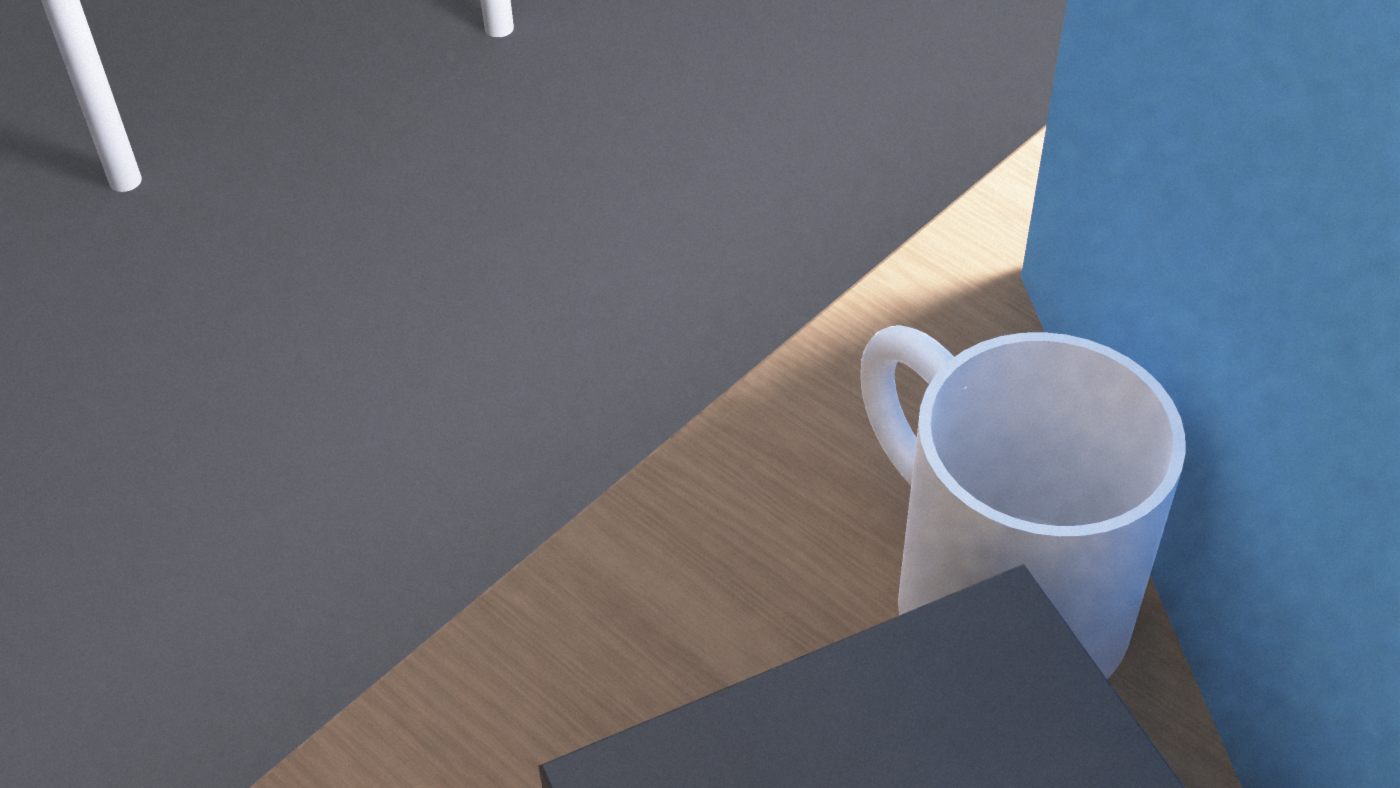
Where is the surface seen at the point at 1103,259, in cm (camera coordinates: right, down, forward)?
(11.6, -3.9, 50.7)

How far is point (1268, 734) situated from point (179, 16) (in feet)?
4.922

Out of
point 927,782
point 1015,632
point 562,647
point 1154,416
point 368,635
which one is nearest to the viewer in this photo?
point 927,782

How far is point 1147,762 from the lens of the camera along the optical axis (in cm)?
37.0

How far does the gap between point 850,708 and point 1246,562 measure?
122 mm

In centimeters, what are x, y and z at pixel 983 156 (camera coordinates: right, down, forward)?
(25.2, -21.1, 155.9)

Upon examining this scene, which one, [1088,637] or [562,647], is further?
[562,647]

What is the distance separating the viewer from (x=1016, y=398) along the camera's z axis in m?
0.479

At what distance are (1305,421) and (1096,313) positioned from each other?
131 mm

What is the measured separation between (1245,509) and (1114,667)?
0.073m

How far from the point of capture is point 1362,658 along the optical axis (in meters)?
0.384

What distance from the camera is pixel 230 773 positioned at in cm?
117.5

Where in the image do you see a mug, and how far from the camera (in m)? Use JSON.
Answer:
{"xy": [1033, 464], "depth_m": 0.500}

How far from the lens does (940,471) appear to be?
0.434 m

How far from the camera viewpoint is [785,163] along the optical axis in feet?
5.113

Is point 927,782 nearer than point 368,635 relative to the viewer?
Yes

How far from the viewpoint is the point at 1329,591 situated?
0.395m

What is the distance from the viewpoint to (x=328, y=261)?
1.490 meters
